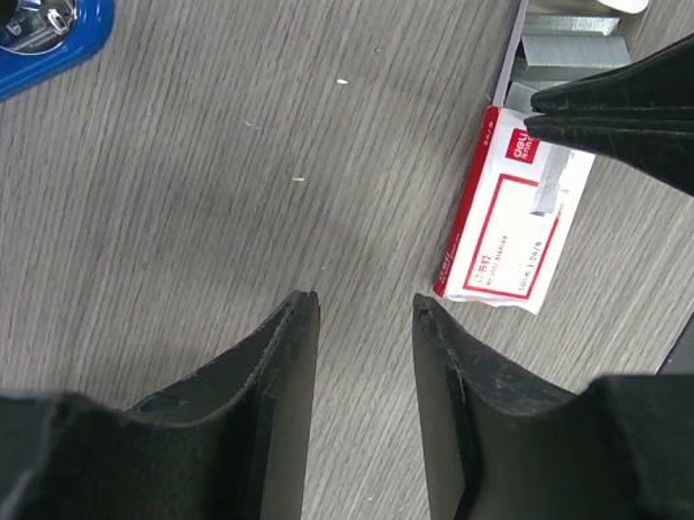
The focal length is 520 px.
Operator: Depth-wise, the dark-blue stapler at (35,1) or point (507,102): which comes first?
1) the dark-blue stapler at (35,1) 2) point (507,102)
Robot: 1
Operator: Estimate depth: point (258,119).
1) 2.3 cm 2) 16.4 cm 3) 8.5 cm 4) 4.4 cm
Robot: 2
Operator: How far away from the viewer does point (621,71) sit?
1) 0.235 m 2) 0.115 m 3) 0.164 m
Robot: 2
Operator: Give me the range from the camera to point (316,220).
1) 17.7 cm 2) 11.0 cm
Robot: 1
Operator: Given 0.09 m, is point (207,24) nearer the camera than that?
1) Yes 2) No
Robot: 2
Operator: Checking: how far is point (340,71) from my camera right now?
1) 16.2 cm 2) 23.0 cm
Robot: 1
